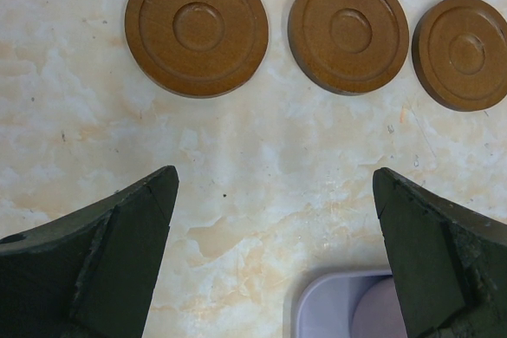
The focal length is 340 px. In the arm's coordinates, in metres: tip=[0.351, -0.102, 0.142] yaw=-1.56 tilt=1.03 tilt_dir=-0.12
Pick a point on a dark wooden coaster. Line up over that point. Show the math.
Dark wooden coaster: at (464, 49)
Where the gripper would land: (243, 178)
Error right in the picture ≈ 0.206 m
Error up in the picture ≈ 0.121 m
Picture right, in the arm's axes = (cos(yaw), sin(yaw)) = (cos(-1.56), sin(-1.56)) = (0.011, -1.000)
Picture up, in the arm's axes = (-sin(yaw), cos(yaw)) = (1.000, 0.011)
Move = error right · picture right + error up · picture up = 0.206 · (0.011, -1.000) + 0.121 · (1.000, 0.011) = (0.123, -0.205) m
Target = tip + move = (0.351, -0.102) + (0.123, -0.205) = (0.474, -0.307) m
Distance to move = √(0.123² + (-0.205)²) = 0.239 m
Already lined up (within 0.02 m)? 0.239 ≥ 0.02, so no
